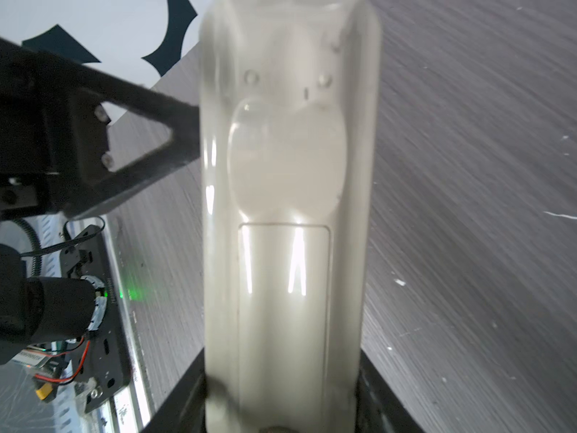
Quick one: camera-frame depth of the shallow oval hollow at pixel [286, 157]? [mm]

62 mm.

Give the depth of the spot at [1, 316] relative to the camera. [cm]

18.7 cm.

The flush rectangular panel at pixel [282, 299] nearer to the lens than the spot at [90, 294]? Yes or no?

Yes.

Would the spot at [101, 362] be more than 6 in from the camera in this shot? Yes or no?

Yes.

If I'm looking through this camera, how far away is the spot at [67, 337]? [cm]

25.3 cm.

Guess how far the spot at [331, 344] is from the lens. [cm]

6.6 cm.

